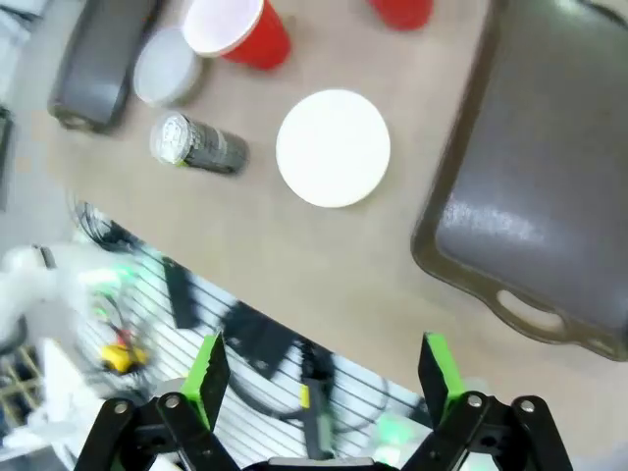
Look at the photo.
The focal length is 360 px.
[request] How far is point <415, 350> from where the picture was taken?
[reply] 14 in
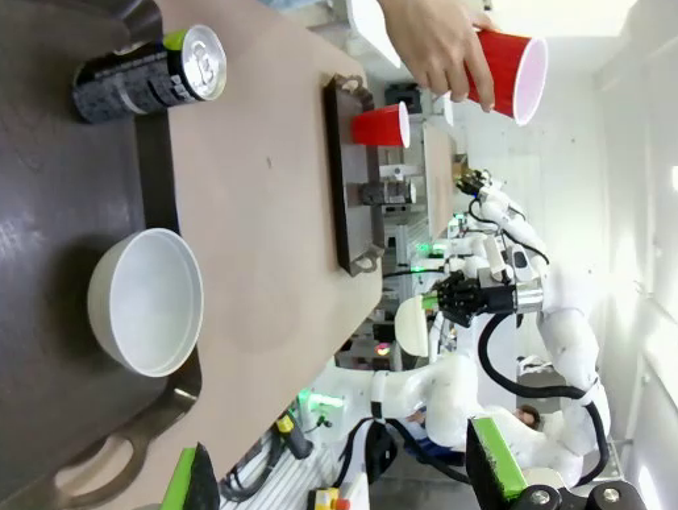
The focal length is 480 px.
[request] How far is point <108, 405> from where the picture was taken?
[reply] 14 in
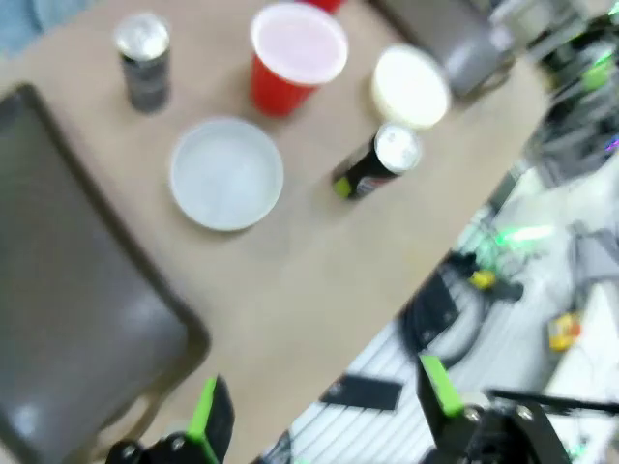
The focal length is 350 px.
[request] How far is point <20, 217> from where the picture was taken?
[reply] 11 in
